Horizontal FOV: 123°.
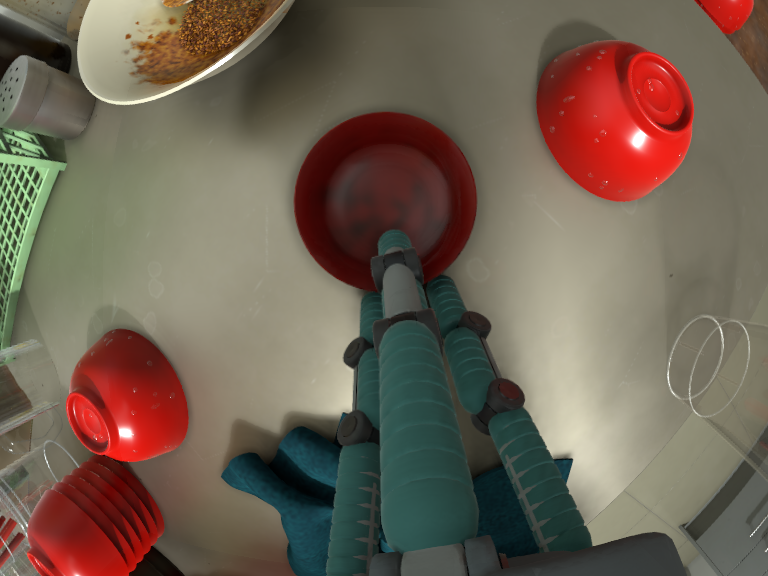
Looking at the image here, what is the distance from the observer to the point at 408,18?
0.179 metres

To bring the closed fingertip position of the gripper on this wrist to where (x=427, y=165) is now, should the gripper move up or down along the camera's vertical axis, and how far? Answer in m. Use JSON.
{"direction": "up", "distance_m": 0.068}

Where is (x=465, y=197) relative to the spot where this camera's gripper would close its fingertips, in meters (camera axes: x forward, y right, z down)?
(-0.004, 0.030, -0.047)

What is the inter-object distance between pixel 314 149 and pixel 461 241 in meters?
0.086

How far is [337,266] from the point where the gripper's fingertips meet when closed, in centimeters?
3.7

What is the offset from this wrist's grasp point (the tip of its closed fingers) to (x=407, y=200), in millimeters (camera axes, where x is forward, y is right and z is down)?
(16, 2, -50)

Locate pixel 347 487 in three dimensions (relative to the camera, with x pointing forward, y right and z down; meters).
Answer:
(0.106, -0.012, 0.066)

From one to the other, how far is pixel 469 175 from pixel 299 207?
0.279ft

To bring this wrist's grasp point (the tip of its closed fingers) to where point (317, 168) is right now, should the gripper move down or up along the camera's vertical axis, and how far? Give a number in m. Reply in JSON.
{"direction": "up", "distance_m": 0.063}

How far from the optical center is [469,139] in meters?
0.188

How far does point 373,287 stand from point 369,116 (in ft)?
0.279

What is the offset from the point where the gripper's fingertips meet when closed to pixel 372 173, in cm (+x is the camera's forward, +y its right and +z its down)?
(1.5, -1.7, -6.5)

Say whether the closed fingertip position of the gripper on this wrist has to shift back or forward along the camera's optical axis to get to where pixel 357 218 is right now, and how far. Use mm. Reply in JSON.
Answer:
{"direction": "forward", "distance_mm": 19}

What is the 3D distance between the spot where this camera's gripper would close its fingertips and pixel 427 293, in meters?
0.016

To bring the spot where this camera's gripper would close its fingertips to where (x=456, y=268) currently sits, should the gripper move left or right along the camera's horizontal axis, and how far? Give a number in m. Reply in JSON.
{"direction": "right", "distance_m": 0.030}

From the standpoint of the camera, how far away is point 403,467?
0.052m

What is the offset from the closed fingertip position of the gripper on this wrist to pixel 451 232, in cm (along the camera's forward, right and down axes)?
(0.5, 2.4, -3.0)

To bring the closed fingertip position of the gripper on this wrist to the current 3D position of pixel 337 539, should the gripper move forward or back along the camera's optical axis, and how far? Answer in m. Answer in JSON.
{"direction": "back", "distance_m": 0.084}

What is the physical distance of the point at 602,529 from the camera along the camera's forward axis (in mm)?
1097

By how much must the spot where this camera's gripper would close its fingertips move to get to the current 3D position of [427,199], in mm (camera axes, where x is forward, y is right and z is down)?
(15, 13, -50)
